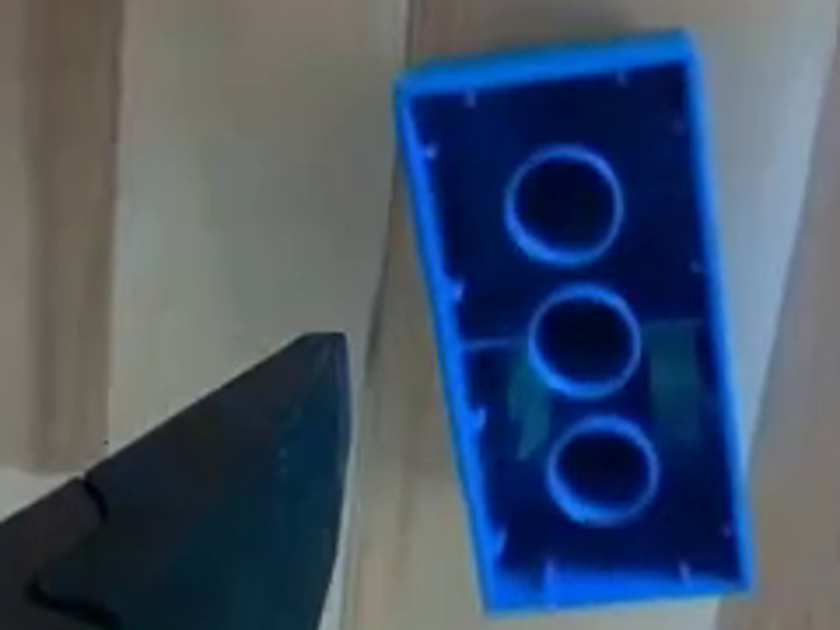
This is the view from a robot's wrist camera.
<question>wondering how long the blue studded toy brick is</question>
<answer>Roughly 6.1 cm</answer>
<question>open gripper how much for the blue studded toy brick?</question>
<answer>Roughly 3.0 cm</answer>
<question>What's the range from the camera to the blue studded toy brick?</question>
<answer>Roughly 12.2 cm</answer>
